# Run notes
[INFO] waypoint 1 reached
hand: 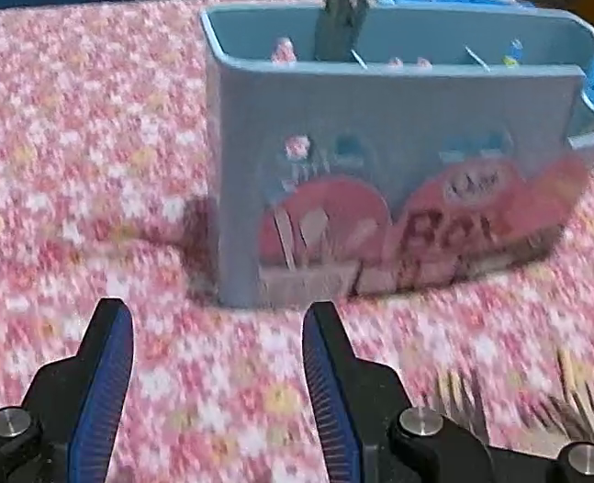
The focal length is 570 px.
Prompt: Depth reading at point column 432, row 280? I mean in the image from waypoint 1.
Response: about 26 centimetres

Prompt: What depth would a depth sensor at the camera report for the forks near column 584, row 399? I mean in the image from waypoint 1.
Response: about 22 centimetres

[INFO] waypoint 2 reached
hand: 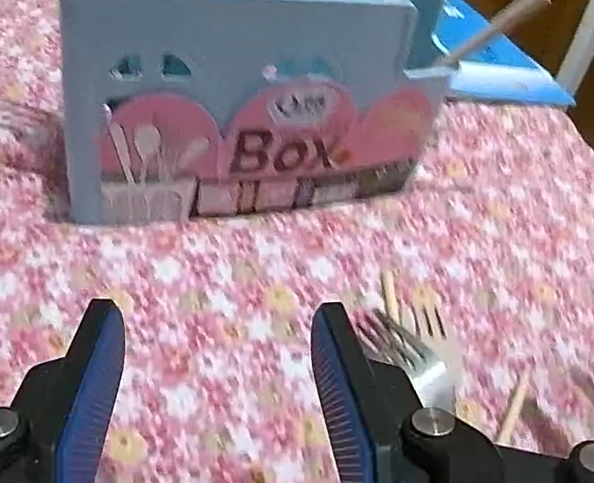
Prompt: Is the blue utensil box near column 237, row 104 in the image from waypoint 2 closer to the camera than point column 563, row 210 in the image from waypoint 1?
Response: yes

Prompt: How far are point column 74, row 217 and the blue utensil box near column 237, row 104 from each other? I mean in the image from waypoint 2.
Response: about 10 centimetres

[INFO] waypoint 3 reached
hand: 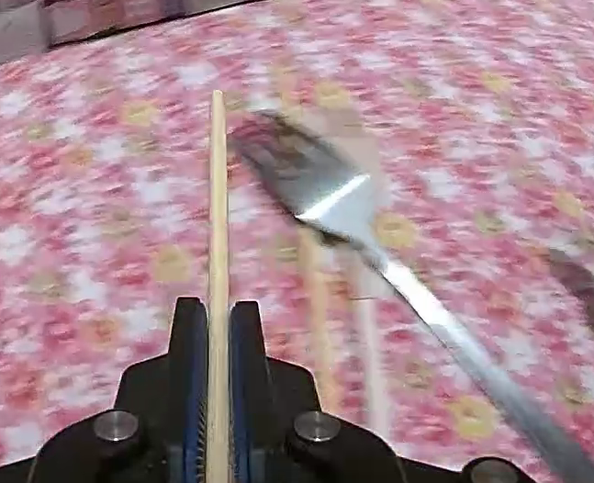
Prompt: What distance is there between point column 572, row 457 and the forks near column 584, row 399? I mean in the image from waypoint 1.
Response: about 18 centimetres

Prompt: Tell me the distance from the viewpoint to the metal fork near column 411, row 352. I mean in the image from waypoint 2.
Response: about 23 centimetres

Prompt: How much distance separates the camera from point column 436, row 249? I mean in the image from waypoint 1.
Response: about 24 centimetres

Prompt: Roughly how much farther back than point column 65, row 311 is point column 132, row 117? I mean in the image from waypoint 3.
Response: about 4 centimetres

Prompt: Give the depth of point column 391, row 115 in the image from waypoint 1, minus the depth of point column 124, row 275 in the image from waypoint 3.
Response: 4 centimetres

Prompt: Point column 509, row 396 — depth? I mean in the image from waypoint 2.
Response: about 23 centimetres

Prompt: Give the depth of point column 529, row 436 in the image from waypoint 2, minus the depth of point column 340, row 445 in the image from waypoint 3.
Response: 14 centimetres

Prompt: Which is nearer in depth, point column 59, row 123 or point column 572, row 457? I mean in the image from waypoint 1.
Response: point column 572, row 457

